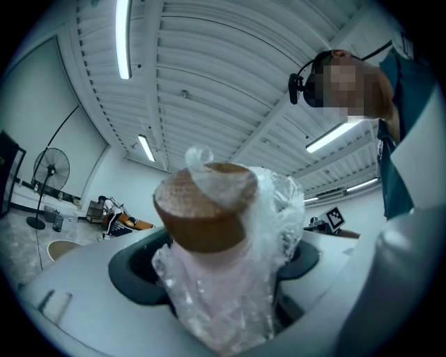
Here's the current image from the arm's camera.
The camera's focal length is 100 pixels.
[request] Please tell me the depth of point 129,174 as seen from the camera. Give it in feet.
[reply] approx. 11.2 feet
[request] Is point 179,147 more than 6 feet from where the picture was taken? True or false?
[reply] true
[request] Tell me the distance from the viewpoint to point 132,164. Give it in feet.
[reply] approx. 11.8 feet
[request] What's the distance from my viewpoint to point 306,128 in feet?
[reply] approx. 5.0 feet
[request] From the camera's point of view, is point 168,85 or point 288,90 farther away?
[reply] point 168,85
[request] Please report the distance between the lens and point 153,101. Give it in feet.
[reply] approx. 4.6 feet
